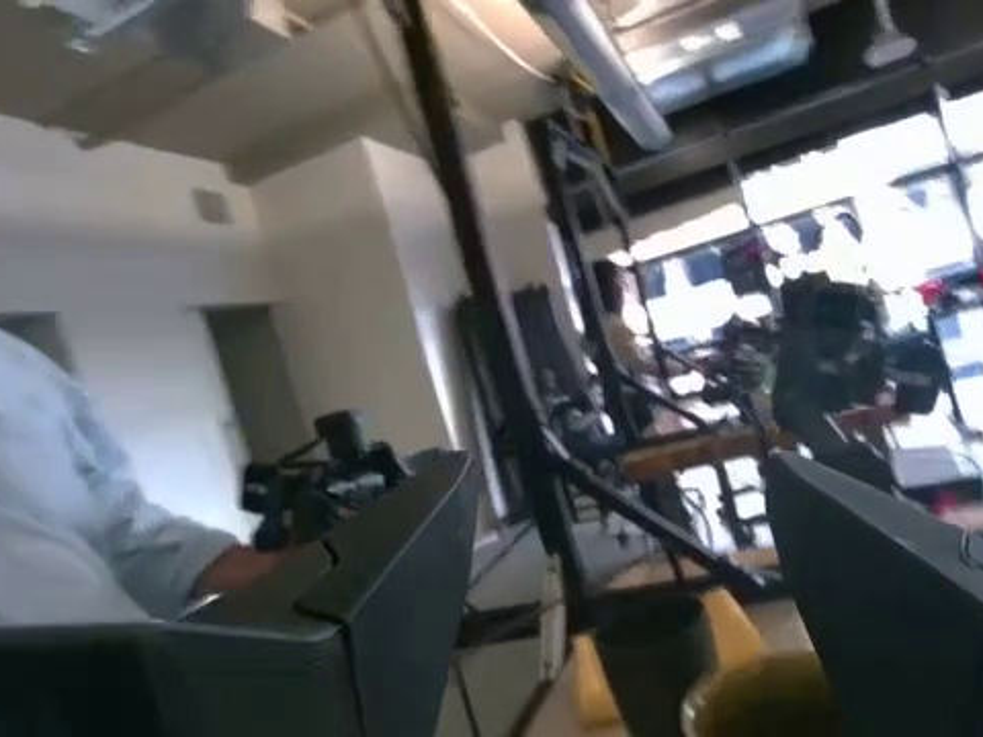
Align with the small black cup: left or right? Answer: right
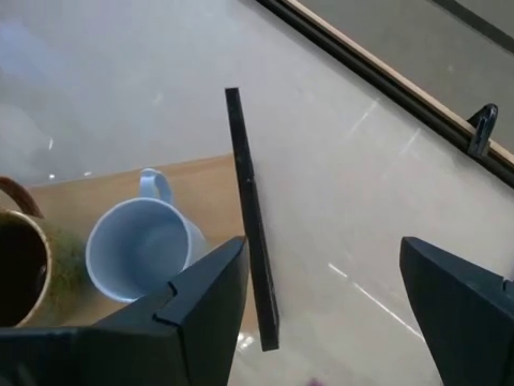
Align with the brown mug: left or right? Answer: left
